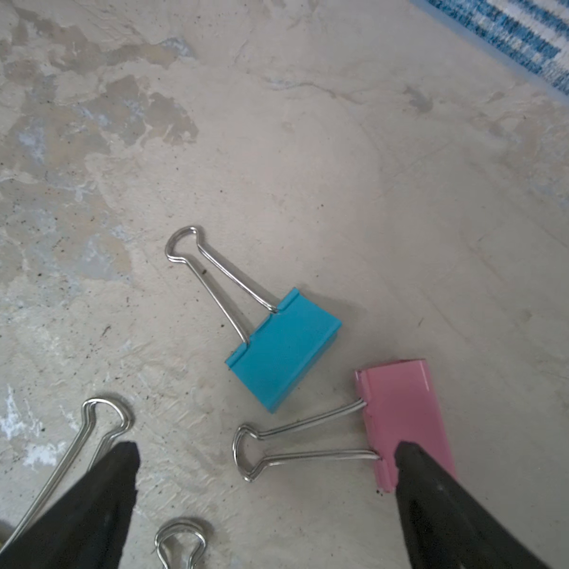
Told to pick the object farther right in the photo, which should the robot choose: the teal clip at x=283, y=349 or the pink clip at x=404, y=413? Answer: the pink clip
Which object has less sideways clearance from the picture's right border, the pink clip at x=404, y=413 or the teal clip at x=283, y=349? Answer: the pink clip
